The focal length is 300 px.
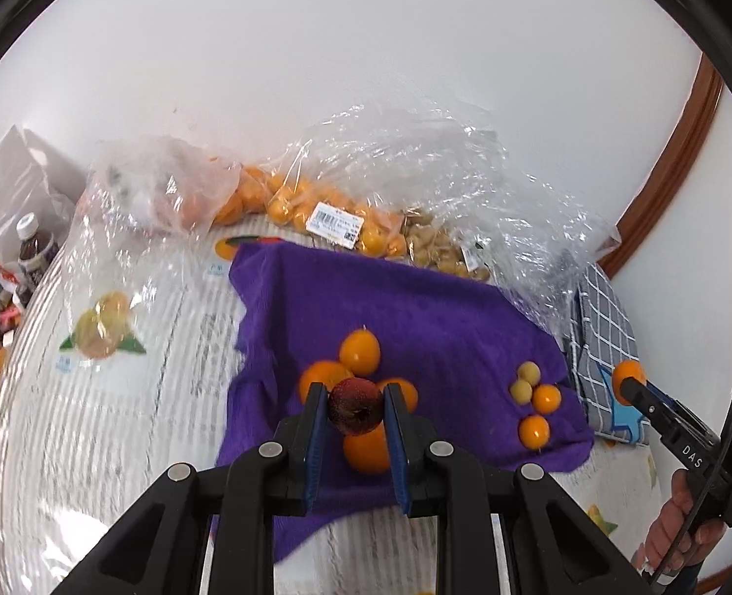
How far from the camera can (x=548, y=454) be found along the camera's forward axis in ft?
0.693

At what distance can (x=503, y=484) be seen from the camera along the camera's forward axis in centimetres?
6.4

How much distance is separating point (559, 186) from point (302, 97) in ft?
1.510

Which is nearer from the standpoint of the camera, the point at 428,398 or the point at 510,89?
the point at 428,398

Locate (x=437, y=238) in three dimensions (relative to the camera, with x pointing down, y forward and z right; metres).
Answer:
(-0.074, 0.363, 0.089)

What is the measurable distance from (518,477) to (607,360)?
18.36 inches

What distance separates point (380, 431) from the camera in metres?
0.173

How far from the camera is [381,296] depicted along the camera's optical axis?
0.990 feet

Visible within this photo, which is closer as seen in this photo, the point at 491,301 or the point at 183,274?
the point at 183,274

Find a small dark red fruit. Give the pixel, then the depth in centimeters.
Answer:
(355,405), 10.8 centimeters

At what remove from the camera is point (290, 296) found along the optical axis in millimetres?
256

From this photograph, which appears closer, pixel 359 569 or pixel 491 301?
pixel 359 569

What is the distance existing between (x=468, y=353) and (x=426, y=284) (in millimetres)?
85

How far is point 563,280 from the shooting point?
0.350m

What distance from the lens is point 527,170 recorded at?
428 millimetres

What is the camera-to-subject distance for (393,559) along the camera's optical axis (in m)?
0.151

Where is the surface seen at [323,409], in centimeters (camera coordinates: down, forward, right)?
(4.0, 10.2, -1.5)

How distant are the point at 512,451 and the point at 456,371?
98 mm
